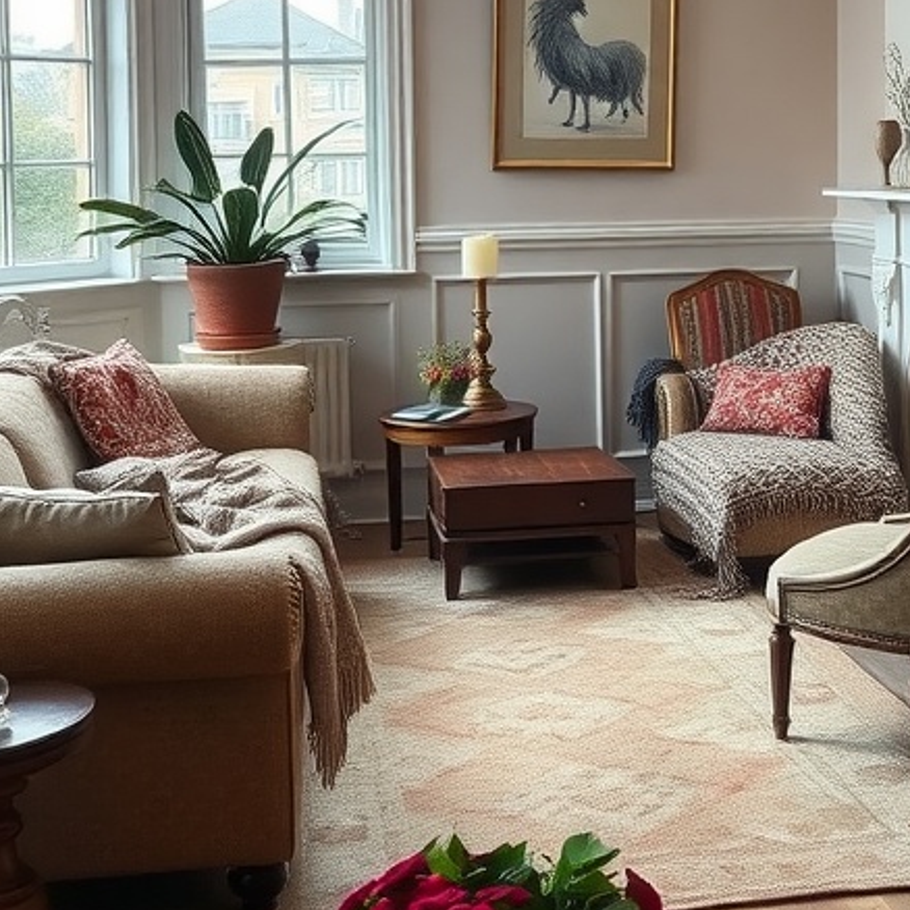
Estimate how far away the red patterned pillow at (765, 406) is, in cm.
531.6
